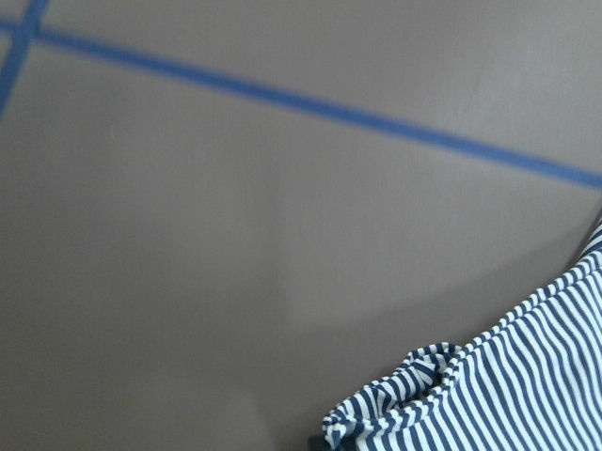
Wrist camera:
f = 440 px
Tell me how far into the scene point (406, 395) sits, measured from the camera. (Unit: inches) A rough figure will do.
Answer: 10 inches.
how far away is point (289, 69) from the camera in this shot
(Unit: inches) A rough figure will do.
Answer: 11 inches.
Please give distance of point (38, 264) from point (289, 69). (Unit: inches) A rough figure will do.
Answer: 7 inches.
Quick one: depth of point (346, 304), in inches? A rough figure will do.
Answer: 10 inches.
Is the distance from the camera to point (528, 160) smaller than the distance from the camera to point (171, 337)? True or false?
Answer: False.
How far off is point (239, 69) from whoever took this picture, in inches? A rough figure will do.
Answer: 11 inches.
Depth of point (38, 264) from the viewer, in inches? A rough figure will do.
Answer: 9 inches.
